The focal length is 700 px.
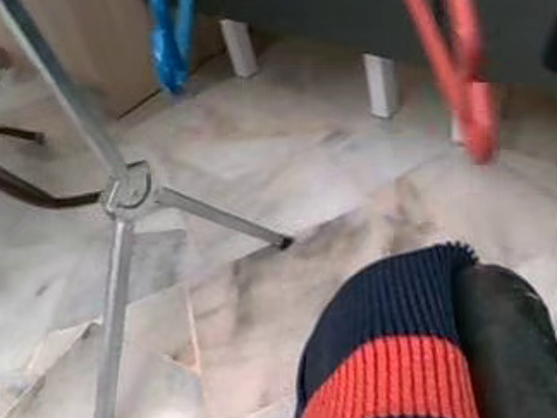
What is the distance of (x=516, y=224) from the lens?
110.3 cm

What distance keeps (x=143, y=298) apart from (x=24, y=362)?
20.8cm

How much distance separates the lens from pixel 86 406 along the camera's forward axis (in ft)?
3.389

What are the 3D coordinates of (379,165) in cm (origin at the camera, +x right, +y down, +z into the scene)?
(18.8, -7.8, 129.1)

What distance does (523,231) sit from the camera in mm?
1087

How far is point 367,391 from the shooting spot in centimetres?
6.1

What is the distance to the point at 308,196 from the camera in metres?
1.270

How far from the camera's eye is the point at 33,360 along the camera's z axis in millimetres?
1128

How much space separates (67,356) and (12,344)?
0.369ft

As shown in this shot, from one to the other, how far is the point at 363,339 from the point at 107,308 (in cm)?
90.4

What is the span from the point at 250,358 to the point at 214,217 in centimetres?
21.5

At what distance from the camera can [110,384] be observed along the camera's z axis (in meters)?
0.948

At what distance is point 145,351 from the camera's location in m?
1.085

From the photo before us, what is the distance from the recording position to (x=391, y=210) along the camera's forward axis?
3.917 feet

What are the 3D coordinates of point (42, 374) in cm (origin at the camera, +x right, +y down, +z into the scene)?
(-36.6, 25.9, 110.2)

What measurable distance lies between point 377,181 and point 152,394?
0.541 meters

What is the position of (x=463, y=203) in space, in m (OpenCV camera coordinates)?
(0.315, -0.008, 1.167)

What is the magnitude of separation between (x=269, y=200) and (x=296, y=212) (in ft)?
0.222
